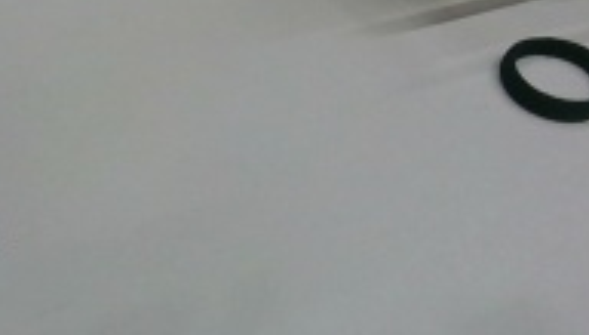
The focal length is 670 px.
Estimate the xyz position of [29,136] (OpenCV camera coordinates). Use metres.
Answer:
(-0.103, -0.012, 0.253)

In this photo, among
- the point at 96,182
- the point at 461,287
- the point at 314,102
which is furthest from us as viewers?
the point at 314,102

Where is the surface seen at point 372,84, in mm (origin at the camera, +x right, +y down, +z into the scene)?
(32, -35, 281)

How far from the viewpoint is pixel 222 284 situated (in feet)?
0.688

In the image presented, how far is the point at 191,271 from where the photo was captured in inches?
8.38

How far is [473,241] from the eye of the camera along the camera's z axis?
0.737 feet

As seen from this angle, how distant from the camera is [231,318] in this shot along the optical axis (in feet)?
0.663

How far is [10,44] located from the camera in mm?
297

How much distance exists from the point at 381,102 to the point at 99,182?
115 millimetres

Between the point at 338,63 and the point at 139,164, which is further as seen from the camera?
the point at 338,63

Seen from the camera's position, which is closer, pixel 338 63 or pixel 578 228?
pixel 578 228

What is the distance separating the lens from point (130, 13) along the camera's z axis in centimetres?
31.6

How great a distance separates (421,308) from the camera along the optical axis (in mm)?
207

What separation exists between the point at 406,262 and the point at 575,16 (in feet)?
0.575

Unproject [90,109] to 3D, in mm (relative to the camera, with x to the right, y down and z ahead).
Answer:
(-83, -24, 265)

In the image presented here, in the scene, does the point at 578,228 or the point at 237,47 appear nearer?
the point at 578,228

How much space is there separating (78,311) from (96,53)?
13.3 centimetres

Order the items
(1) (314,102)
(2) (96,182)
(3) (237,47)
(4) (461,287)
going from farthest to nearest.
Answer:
(3) (237,47), (1) (314,102), (2) (96,182), (4) (461,287)

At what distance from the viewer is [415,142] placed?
0.256 metres

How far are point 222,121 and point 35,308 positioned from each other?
9.9 centimetres

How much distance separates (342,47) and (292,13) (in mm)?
35

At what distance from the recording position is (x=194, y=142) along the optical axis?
25.3cm

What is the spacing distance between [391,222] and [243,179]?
0.175ft
